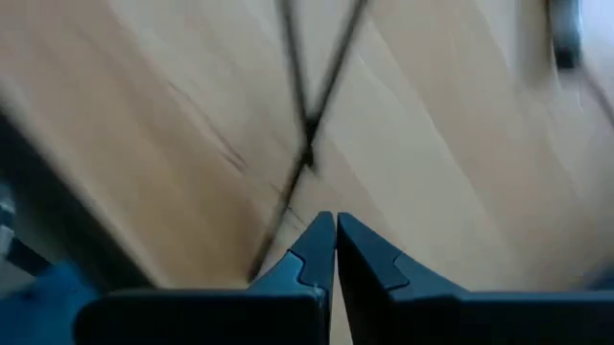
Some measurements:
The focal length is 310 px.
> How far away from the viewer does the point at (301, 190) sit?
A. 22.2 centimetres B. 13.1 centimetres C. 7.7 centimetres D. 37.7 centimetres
B
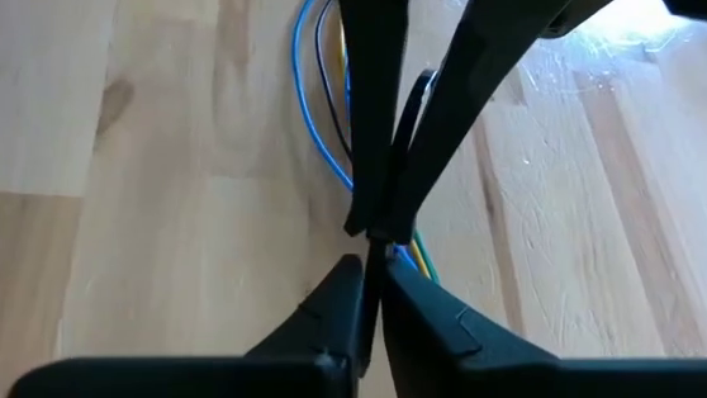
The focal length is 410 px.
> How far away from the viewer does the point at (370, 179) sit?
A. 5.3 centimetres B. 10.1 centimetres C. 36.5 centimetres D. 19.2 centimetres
B
